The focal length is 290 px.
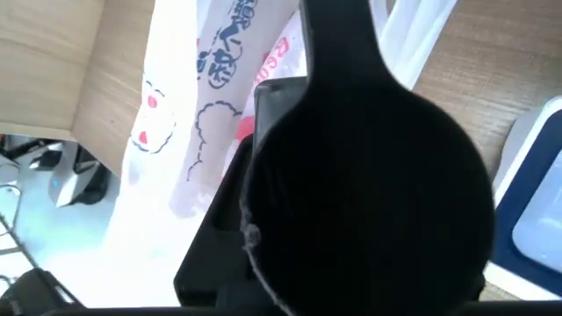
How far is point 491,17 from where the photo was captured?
210 millimetres

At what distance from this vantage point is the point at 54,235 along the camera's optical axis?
1.83 meters

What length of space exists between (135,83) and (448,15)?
37.5cm

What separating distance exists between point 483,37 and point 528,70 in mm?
39

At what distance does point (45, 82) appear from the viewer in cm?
45.6

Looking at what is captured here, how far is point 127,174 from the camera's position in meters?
0.25

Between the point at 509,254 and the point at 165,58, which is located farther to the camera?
the point at 165,58

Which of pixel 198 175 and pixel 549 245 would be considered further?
pixel 198 175

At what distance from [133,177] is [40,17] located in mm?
358

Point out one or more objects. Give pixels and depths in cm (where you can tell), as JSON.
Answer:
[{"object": "scanner", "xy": [536, 230], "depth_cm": 13.7}, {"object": "bag", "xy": [194, 114]}]

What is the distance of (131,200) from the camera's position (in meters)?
0.24

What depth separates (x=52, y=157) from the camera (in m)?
1.58

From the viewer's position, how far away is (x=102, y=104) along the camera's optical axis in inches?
17.12

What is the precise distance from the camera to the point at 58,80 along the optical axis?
0.47 meters

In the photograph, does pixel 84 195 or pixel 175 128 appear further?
pixel 84 195

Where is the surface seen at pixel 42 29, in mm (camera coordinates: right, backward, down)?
(-352, -426, -188)

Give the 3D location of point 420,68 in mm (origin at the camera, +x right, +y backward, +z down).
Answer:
(112, -229, -70)

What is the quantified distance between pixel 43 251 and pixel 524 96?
8.148ft
